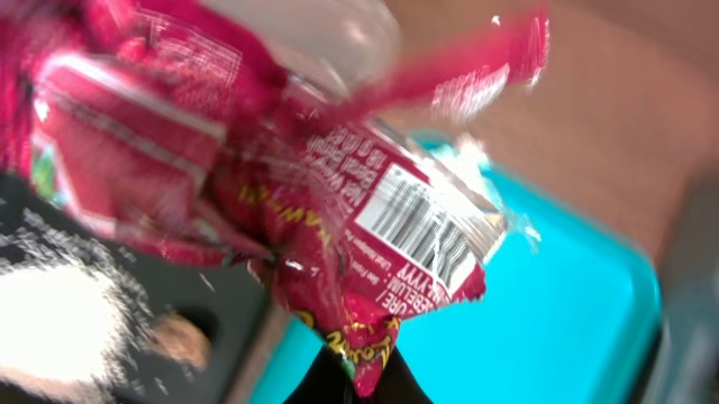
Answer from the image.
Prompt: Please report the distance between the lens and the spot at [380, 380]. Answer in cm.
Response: 6.1 cm

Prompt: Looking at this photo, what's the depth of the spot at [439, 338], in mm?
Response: 338 mm

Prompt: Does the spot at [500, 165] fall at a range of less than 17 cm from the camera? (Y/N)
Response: N

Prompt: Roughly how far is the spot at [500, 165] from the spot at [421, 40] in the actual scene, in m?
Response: 0.145 m

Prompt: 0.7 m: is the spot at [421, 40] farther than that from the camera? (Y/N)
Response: N

